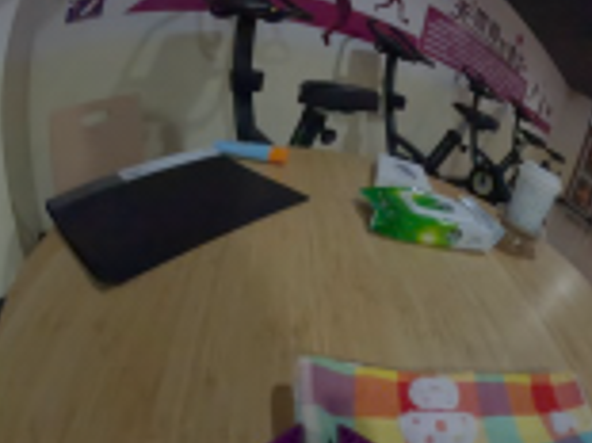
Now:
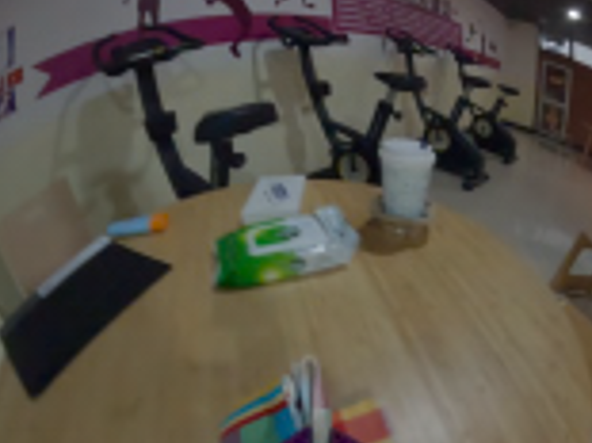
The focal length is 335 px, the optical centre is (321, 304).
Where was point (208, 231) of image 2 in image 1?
[336, 180]
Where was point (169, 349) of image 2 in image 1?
[333, 274]
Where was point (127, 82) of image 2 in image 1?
[221, 29]
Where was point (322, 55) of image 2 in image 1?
[403, 70]
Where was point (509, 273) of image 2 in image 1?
out of view
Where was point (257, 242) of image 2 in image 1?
[417, 203]
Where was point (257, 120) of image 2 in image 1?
[363, 104]
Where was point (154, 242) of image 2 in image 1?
[275, 172]
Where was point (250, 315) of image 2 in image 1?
[415, 267]
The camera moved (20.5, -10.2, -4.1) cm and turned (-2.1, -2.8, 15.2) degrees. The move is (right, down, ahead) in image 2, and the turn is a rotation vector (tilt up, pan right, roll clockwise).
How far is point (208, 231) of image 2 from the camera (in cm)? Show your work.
In image 1: (336, 180)
Lens distortion: too large to triangulate
Depth ≈ 59.5 cm
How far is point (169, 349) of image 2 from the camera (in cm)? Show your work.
In image 1: (333, 274)
Lens distortion: too large to triangulate
Depth ≈ 38.0 cm
